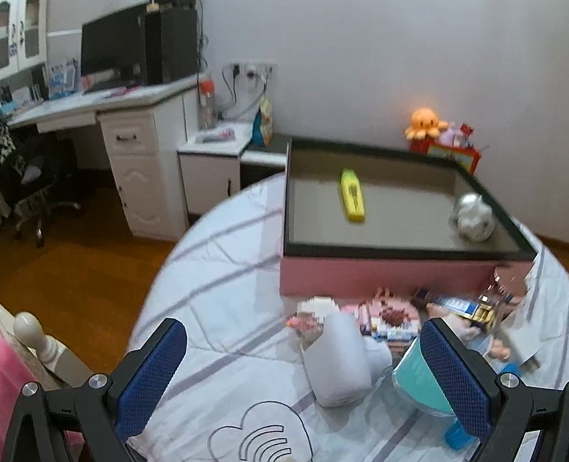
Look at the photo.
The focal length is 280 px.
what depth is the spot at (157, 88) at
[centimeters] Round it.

97 cm

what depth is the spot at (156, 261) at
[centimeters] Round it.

122 cm

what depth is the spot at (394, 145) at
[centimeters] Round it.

136 cm

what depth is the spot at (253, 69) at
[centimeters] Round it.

124 cm

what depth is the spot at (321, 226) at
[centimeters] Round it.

32 cm

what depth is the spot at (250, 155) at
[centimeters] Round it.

120 cm

